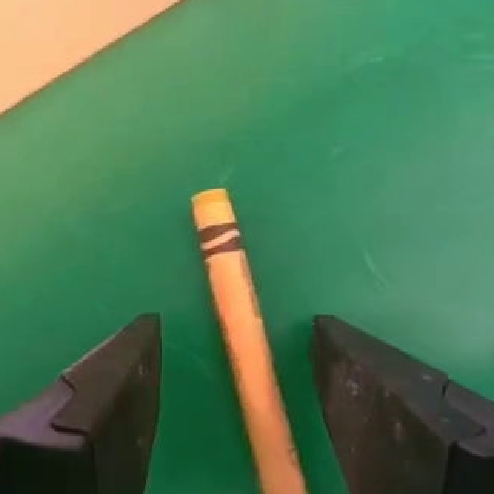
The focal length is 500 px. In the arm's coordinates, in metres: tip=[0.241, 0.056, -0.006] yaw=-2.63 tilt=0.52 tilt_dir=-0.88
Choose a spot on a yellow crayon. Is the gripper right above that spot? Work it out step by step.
Yellow crayon: at (243, 337)
Going straight down, the gripper lands at: (239, 336)
Error right in the image: about 0.001 m
Error up in the image: about 0.000 m
Image right, in the arm's axes = (cos(yaw), sin(yaw)) = (cos(-2.63), sin(-2.63)) = (-0.872, -0.490)
Image up, in the arm's axes = (-sin(yaw), cos(yaw)) = (0.490, -0.872)
Move = error right * image right + error up * image up = 0.001 * (-0.872, -0.490) + 0.000 * (0.490, -0.872) = (-0.001, 0.000) m
Target = tip + move = (0.241, 0.056) + (-0.001, 0.000) = (0.240, 0.056) m
Distance to move = sqrt((-0.001)^2 + 0.000^2) = 0.001 m
Lined up (within 0.02 m)? 0.001 < 0.02, so yes
